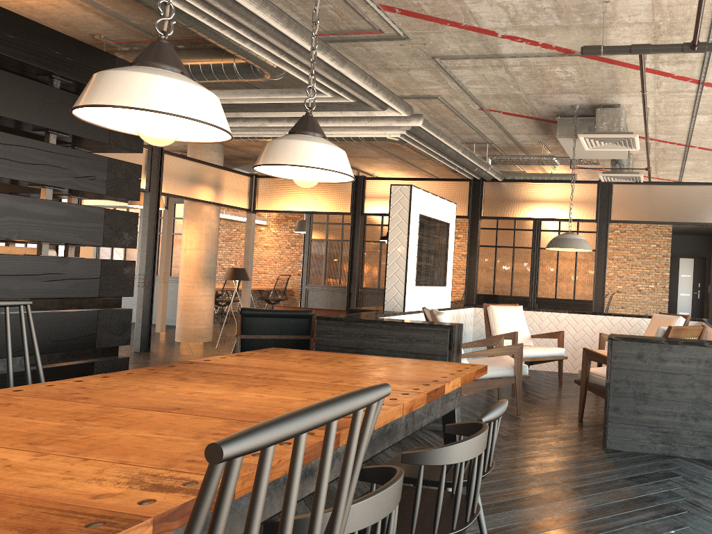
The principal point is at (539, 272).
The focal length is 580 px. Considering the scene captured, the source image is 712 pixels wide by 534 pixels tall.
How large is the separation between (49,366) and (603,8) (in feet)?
15.1

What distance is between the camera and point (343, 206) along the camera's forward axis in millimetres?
9325

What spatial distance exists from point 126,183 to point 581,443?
4.08m

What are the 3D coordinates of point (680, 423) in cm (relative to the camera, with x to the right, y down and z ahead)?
(101, 107, 413)

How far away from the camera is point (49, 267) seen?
399 centimetres

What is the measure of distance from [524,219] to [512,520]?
615 centimetres

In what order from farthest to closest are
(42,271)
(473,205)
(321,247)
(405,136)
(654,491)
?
(321,247)
(473,205)
(405,136)
(42,271)
(654,491)

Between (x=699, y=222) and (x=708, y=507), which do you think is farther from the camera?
(x=699, y=222)

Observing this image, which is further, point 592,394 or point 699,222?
point 699,222

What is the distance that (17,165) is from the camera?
3.76m

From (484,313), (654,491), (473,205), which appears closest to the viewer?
(654,491)

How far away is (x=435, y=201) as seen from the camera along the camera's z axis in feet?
21.3

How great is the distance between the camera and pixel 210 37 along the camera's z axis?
13.0 ft

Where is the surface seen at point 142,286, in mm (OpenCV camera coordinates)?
(-5247, 185, 7653)

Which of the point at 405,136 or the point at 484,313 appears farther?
the point at 484,313

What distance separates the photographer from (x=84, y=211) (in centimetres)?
422

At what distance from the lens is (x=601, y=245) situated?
8482 mm

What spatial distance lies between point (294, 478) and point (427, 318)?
479cm

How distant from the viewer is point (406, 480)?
209 cm

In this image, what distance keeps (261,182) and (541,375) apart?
588cm

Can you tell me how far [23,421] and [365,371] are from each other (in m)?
1.12

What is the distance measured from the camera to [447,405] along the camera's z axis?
7.76 feet

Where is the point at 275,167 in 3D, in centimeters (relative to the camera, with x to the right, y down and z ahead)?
(-104, -41, 227)
